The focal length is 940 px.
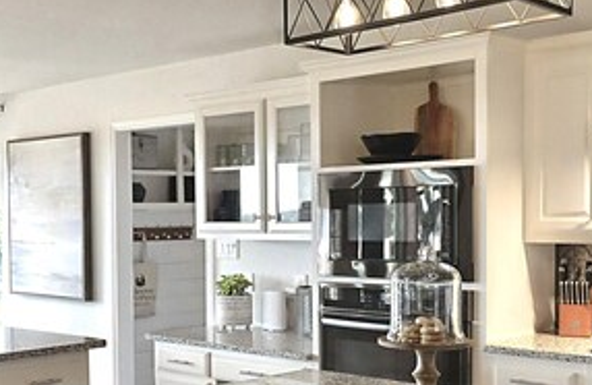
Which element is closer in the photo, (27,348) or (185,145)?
(27,348)

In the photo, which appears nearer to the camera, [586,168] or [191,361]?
[586,168]

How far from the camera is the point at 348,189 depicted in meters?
4.24

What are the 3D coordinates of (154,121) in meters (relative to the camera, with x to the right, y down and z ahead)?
(-0.92, -0.46, 6.01)

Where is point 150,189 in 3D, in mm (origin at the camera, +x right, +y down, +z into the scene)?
(-1114, -24, 7089)

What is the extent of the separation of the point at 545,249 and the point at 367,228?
30.6 inches

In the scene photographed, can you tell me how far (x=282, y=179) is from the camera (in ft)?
15.7

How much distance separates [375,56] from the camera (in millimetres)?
4169

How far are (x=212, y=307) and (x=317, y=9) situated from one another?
1.92 m

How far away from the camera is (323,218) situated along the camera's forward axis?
14.2ft

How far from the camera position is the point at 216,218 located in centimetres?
510

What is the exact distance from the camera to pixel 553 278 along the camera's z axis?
4.26 metres

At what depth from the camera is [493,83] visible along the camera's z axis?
3.88 meters

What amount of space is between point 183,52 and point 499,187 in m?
2.31

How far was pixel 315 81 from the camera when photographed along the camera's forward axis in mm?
4402

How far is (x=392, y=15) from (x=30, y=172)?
5.07m

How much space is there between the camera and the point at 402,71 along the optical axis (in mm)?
4307

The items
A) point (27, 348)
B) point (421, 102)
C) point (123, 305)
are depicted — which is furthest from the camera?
point (123, 305)

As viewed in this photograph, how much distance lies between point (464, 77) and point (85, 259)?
3.18 metres

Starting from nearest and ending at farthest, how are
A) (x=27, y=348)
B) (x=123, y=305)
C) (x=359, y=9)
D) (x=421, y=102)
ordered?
(x=359, y=9) < (x=27, y=348) < (x=421, y=102) < (x=123, y=305)

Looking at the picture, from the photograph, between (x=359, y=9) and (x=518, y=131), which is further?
(x=518, y=131)

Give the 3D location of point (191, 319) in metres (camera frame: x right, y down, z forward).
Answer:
(-0.81, 0.98, 7.14)

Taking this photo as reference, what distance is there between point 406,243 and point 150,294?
3204 millimetres
